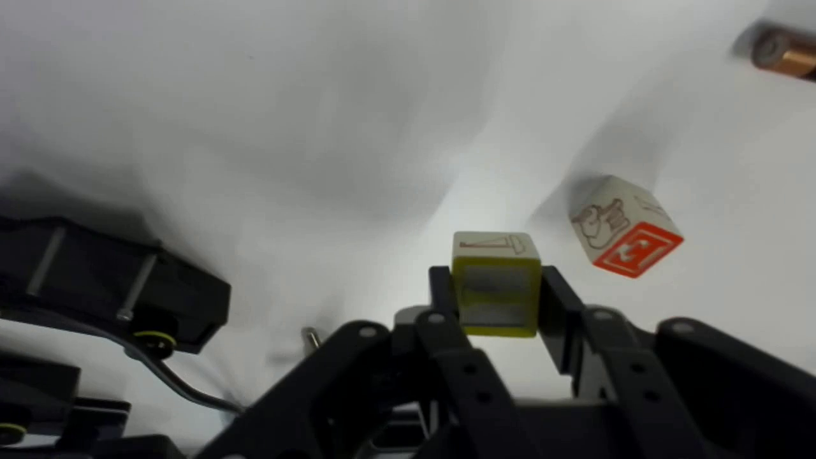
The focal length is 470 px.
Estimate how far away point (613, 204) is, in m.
0.20
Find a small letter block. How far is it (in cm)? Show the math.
Location: (495, 290)
Opposite edges: (453, 283), (539, 285)
Apparent span = √((539 - 453)² + (285 - 283)²) = 86 px
Real span ≈ 2.9 cm
Distance from the camera = focal length · real span / apparent span = 470 · 2.9 / 86 = 15.8 cm
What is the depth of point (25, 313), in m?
0.16
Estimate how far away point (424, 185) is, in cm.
20.5
